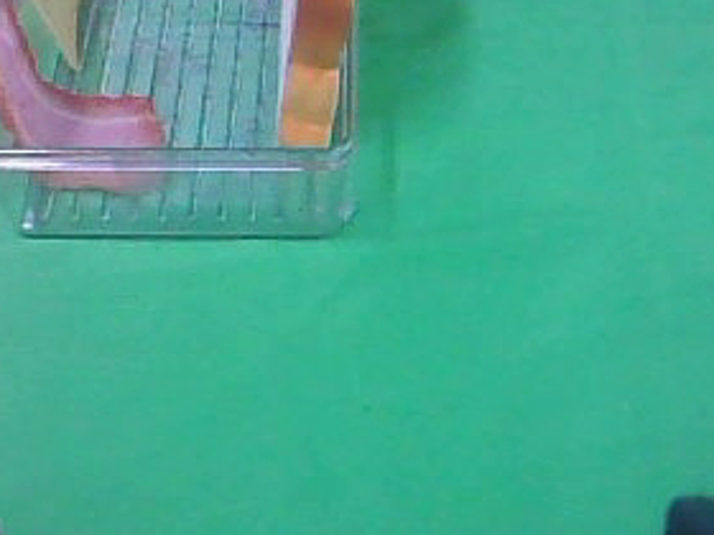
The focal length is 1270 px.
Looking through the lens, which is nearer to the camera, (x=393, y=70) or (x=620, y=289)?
(x=620, y=289)

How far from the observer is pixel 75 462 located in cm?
40.3

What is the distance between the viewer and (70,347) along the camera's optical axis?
431 mm

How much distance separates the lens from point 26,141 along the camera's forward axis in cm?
45.3

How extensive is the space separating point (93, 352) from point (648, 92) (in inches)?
9.46

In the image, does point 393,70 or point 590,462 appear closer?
point 590,462

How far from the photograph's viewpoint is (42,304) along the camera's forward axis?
443 millimetres

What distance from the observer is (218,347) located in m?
0.43

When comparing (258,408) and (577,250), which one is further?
(577,250)

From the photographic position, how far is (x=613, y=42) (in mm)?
526

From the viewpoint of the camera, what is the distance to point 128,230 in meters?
0.46

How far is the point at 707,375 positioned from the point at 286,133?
17.4 centimetres

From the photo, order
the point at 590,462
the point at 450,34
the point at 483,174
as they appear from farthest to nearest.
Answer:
the point at 450,34, the point at 483,174, the point at 590,462

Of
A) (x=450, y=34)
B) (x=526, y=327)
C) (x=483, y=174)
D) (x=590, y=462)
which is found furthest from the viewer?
(x=450, y=34)

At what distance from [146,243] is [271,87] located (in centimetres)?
9.1

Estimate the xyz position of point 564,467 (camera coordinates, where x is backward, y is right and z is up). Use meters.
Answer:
(-0.402, 0.065, -0.063)

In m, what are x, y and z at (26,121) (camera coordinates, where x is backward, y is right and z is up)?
(-0.457, -0.119, 0.053)

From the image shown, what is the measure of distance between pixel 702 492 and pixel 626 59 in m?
0.20

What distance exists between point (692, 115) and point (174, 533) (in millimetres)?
258

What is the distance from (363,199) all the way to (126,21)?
5.56 inches

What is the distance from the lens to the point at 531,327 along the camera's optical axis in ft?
1.43

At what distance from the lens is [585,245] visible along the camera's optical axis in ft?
1.51

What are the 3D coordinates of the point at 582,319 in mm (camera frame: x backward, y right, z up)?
(-439, 77, -18)
